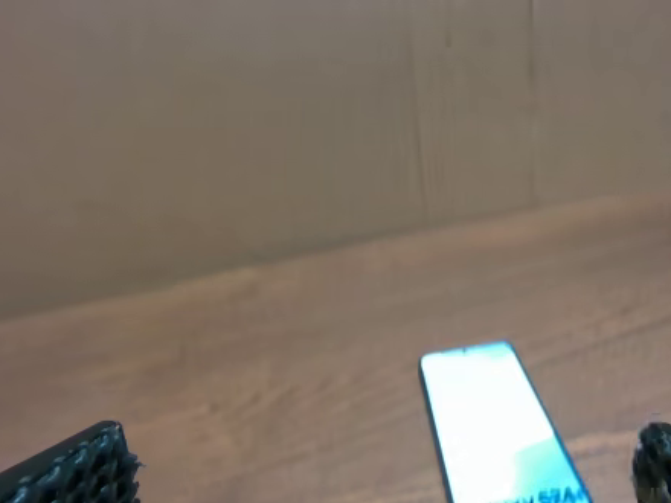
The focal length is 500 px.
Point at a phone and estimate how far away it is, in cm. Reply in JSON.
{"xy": [516, 488], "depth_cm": 28.4}
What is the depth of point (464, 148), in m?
0.617
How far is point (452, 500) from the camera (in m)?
0.287
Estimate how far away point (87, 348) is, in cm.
52.3
